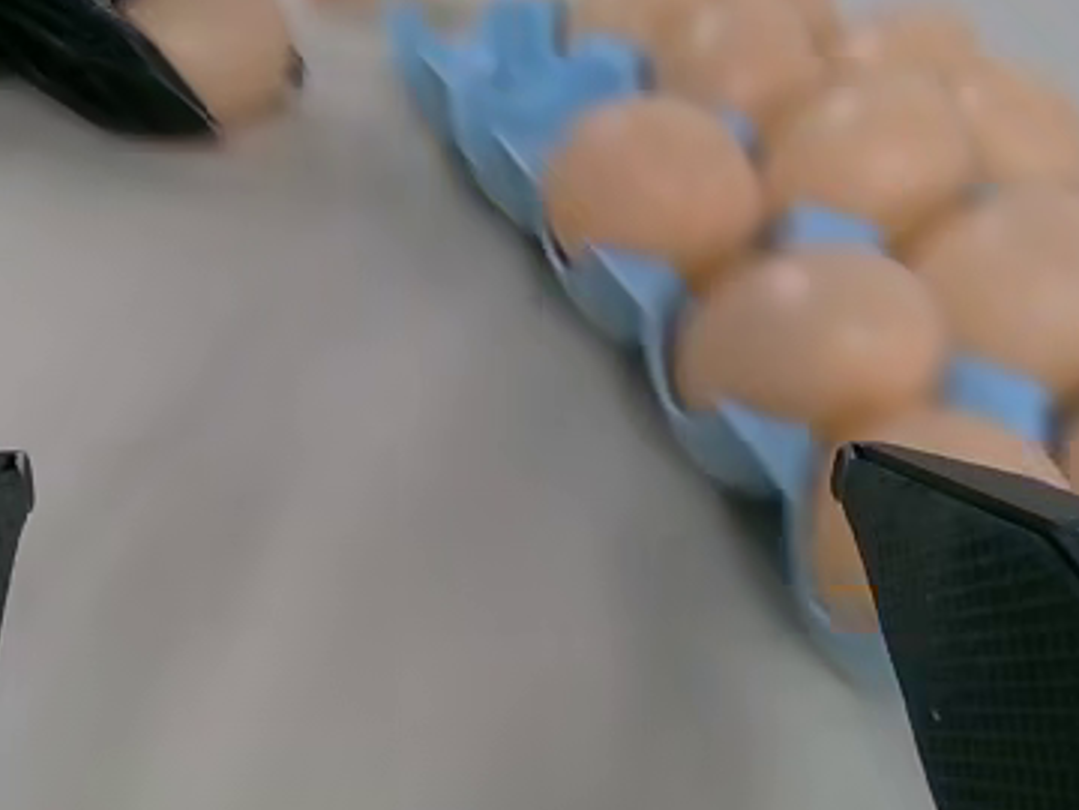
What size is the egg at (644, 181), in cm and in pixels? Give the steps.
Actual span ≈ 4.4 cm
Opposite edges: (555, 158), (764, 213)
Apparent span = sqrt((764 - 555)^2 + (213 - 158)^2) = 216 px
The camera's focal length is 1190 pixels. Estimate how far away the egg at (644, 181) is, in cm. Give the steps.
Depth = focal length * actual span / apparent span = 1190 * 4.4 / 216 = 24.2 cm
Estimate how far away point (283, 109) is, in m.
0.337
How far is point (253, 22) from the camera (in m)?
0.308
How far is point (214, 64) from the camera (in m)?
0.301
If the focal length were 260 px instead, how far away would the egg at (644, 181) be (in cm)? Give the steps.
Depth = focal length * actual span / apparent span = 260 * 4.4 / 216 = 5.3 cm
